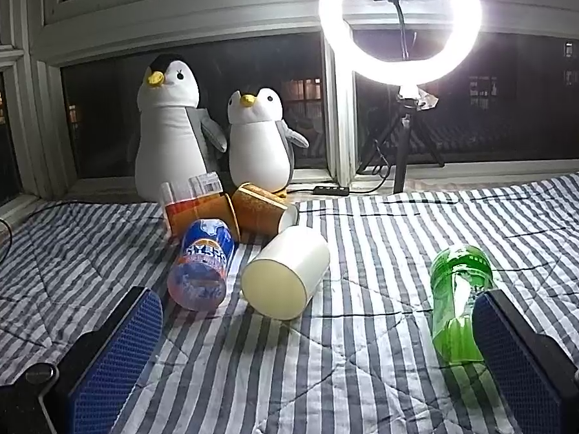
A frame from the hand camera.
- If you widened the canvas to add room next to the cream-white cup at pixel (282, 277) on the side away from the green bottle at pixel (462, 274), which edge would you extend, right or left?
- left
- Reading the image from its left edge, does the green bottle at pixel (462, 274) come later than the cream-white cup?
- yes
